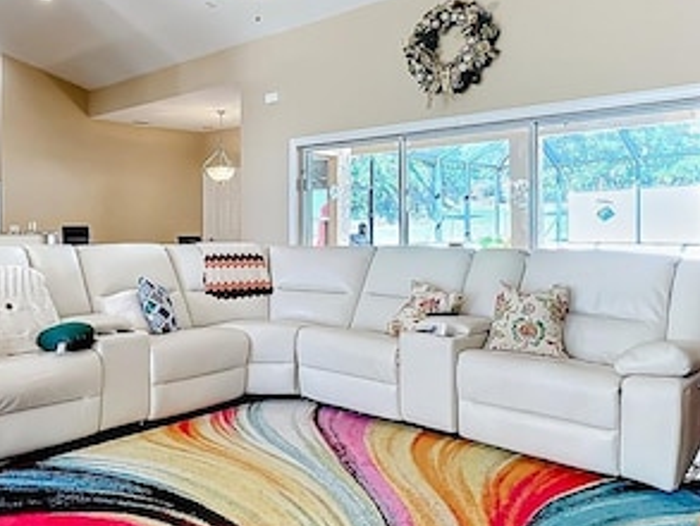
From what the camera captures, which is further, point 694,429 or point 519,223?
point 519,223

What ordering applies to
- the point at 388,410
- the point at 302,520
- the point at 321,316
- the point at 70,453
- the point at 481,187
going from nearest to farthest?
1. the point at 302,520
2. the point at 70,453
3. the point at 388,410
4. the point at 321,316
5. the point at 481,187

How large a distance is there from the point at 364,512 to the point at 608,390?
4.01 feet

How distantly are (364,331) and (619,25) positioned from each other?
8.48 ft

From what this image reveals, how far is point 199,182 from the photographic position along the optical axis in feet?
33.4

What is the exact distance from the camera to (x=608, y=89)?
4842 millimetres

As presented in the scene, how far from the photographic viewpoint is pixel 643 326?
3.69 m

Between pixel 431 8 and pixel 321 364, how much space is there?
3066mm

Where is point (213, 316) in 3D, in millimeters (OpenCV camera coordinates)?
(-942, 357, 4624)

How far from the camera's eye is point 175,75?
7.56 metres

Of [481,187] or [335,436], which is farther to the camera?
[481,187]

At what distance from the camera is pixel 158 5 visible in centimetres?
635

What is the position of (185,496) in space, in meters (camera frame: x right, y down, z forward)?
(-0.68, 0.94, 2.79)

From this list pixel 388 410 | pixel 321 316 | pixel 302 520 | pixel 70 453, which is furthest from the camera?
pixel 321 316

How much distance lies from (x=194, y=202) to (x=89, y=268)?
6.10 metres

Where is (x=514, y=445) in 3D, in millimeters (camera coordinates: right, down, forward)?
(748, 862, 3520)

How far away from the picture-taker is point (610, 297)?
384 centimetres

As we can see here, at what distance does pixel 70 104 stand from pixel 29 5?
210 cm

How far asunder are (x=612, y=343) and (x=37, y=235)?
5.24 metres

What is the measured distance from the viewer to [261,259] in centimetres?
501

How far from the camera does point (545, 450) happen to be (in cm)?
342

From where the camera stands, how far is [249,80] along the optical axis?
690cm
